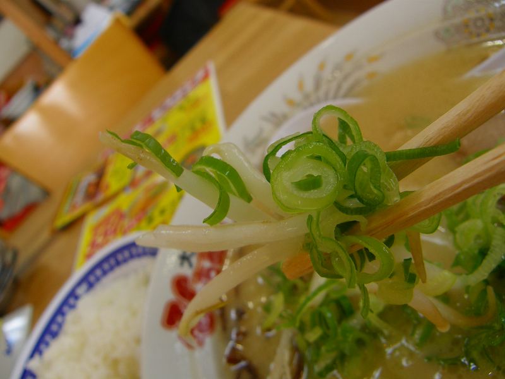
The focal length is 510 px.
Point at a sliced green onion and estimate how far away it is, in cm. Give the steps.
Position in the image: (423, 151)
Edge pixels: (386, 157), (460, 145)
Size in pixels = sqrt((460 - 386)^2 + (157 - 145)^2) = 75 px
True size: about 1.6 cm
Distance from the camera = focal length * true size / size in pixels = 510 * 1.6 / 75 = 10.9 cm
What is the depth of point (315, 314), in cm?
16.0
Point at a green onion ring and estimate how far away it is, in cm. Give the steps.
Position in the image: (301, 171)
Edge pixels: (275, 200), (338, 156)
Size in pixels = sqrt((338 - 275)^2 + (200 - 156)^2) = 77 px
True size: about 1.6 cm
Distance from the camera = focal length * true size / size in pixels = 510 * 1.6 / 77 = 10.6 cm
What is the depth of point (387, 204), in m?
0.111
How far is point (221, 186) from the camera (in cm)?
12.2
